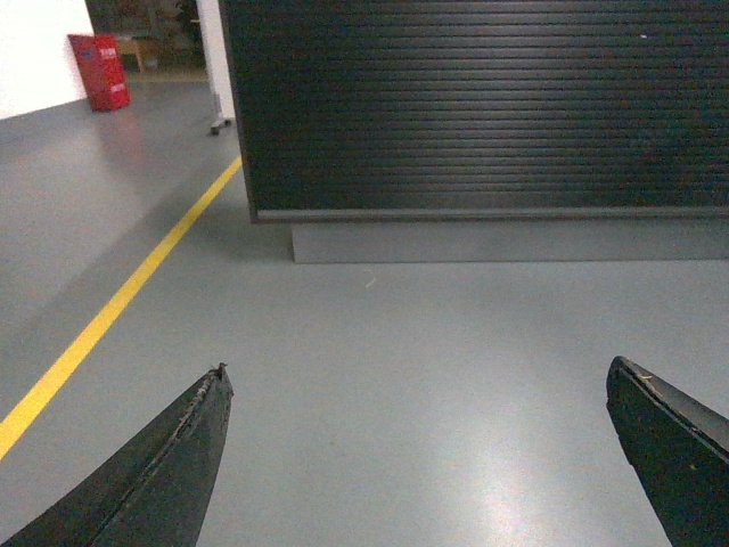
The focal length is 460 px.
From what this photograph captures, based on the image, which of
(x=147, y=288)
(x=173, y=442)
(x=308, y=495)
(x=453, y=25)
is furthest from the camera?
(x=147, y=288)

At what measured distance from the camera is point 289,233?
5.116 ft

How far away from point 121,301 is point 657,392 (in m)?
1.323

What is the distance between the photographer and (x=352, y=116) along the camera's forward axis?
3.537 ft

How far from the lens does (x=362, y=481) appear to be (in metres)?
0.737

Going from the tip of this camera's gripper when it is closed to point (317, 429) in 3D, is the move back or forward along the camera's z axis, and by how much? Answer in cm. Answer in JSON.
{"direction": "forward", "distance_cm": 72.9}

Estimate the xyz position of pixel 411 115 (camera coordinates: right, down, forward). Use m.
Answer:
(0.086, -0.398, 1.080)

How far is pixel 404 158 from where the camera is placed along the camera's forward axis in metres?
1.130

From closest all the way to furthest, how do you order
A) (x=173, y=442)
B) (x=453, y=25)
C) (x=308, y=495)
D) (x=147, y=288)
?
(x=173, y=442) → (x=308, y=495) → (x=453, y=25) → (x=147, y=288)

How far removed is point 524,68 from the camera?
3.408ft

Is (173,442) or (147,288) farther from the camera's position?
(147,288)

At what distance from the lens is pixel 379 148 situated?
1117 millimetres

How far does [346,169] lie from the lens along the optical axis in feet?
3.745

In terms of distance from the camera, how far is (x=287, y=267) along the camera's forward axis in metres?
1.350

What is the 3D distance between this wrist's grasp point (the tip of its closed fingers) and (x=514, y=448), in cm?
77.4

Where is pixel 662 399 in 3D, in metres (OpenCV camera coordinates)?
(0.052, 0.021, 0.082)

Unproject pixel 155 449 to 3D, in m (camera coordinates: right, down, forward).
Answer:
(-0.036, 0.027, 0.074)

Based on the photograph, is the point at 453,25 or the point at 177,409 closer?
the point at 177,409

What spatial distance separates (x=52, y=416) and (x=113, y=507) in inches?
39.64

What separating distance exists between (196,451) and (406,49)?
3.547ft

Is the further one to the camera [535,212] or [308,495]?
[535,212]

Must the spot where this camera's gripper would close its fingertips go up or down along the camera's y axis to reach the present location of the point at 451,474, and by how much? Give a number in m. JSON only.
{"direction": "down", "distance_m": 0.290}

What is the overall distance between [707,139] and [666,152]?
97 millimetres

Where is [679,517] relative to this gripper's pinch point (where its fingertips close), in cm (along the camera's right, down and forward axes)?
(4.5, 1.9, -2.0)

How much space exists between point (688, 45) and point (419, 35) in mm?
607

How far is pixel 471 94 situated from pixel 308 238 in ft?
1.879

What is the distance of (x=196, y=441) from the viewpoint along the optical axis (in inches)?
3.27
